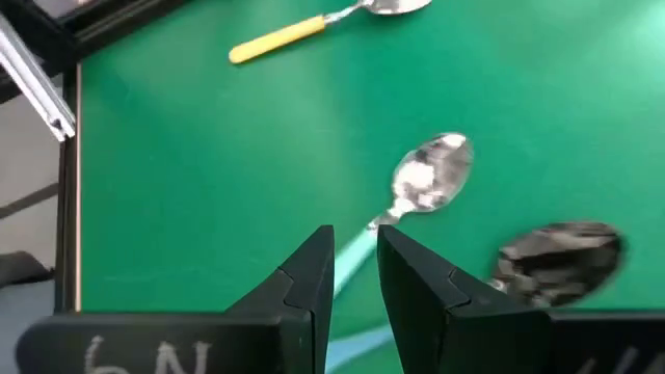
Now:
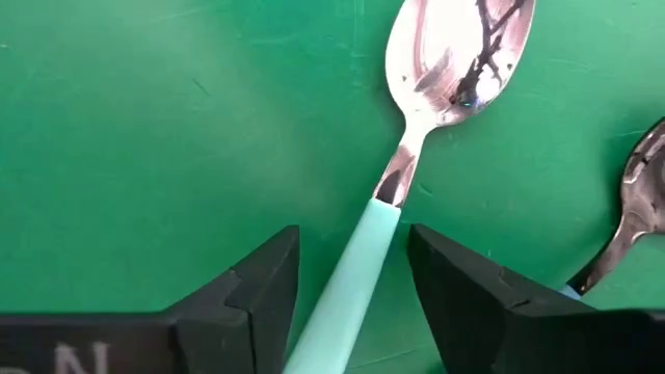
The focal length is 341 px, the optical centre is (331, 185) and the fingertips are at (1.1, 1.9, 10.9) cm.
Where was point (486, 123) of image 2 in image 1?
[439, 220]
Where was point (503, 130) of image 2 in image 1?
[447, 226]
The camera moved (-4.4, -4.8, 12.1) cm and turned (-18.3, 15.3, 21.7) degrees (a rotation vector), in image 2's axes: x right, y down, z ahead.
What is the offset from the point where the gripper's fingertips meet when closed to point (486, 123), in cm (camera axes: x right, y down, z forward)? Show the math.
In image 1: (439, 220)
Lens distortion: small
Without the rotation = (439, 220) rotated by (18.3, -15.3, -21.7) degrees = (332, 87)
Shift in x = 332 - 486 = -154 px
Pixels from centre = 332 - 331 = 1 px
Depth = (focal length · move right - pixels from centre · move ahead) / shift = (341 · (-4.4) - 1 · 12.1) / (-154) = (-1500.4 - 12.1) / (-154) = -1512.5 / (-154) = 9.8 cm
Right of the camera = (x - centre x) · depth / focal length = (486 - 331) · 9.8 / 341 = 4.5 cm
Down from the camera = (y - centre y) · depth / focal length = (123 - 185) · 9.8 / 341 = -1.8 cm
Offset = (right, down, depth) - fingertips = (4.5, -1.8, 9.8) - (1.1, 1.9, 10.9) = (3.4, -3.7, -1.1) cm
Between the fingers? no
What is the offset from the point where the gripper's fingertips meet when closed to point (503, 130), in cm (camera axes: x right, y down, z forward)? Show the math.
In image 1: (447, 226)
Lens distortion: small
Without the rotation = (447, 226) rotated by (18.3, -15.3, -21.7) degrees = (341, 90)
Shift in x = 341 - 503 = -162 px
Pixels from centre = 341 - 331 = 10 px
Depth = (focal length · move right - pixels from centre · move ahead) / shift = (341 · (-4.4) - 10 · 12.1) / (-162) = (-1500.4 - 121) / (-162) = -1621.4 / (-162) = 10.0 cm
Right of the camera = (x - centre x) · depth / focal length = (503 - 331) · 10.0 / 341 = 5.0 cm
Down from the camera = (y - centre y) · depth / focal length = (130 - 185) · 10.0 / 341 = -1.6 cm
Offset = (right, down, depth) - fingertips = (5.0, -1.6, 10.0) - (1.1, 1.9, 10.9) = (3.9, -3.5, -0.9) cm
Between the fingers? no
